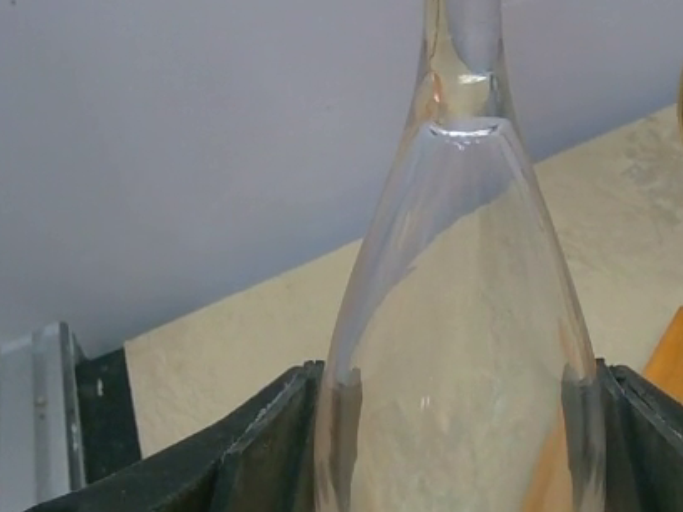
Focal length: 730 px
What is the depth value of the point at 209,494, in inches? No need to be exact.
3

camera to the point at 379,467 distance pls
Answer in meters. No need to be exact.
0.12

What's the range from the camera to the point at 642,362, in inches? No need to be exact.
16

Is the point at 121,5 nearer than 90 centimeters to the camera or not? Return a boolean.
True

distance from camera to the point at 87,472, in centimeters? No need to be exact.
47

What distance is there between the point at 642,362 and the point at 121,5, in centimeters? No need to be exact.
36

